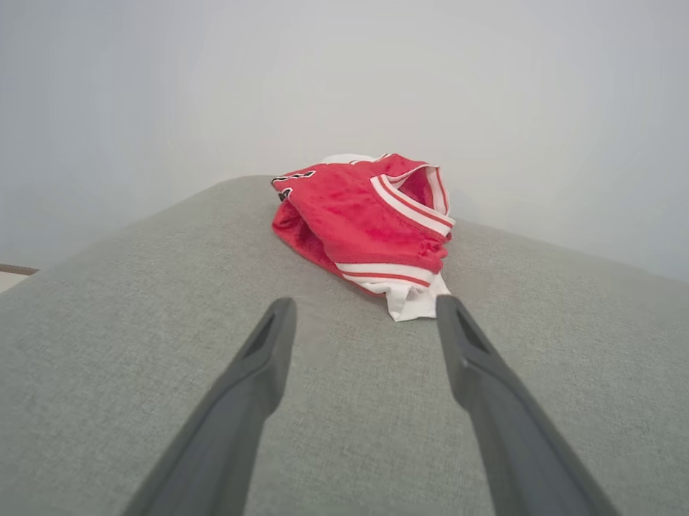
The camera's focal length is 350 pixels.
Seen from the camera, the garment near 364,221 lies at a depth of 31.8 centimeters.
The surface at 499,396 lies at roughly 6.9 centimeters from the camera.
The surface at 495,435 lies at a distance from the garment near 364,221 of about 26.1 centimeters.
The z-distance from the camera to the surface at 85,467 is 19.8 centimeters.
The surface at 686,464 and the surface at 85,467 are 36.5 centimeters apart.
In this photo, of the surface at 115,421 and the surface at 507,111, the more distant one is the surface at 507,111.
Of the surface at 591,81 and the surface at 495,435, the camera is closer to the surface at 495,435.
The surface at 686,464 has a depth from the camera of 20.8 centimeters.
